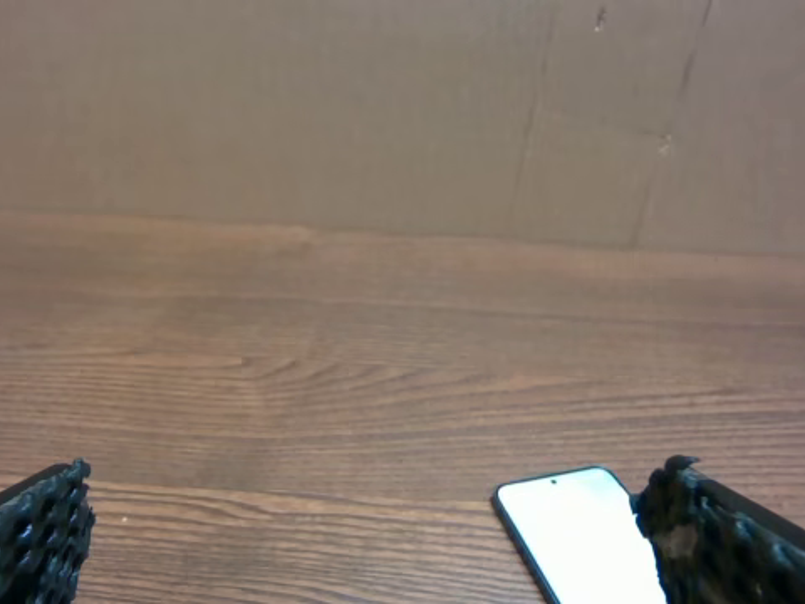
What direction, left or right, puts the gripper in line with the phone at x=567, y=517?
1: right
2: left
1
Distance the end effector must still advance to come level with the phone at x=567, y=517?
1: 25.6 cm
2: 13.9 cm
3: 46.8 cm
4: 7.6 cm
2
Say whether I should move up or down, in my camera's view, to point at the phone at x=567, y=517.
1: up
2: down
2
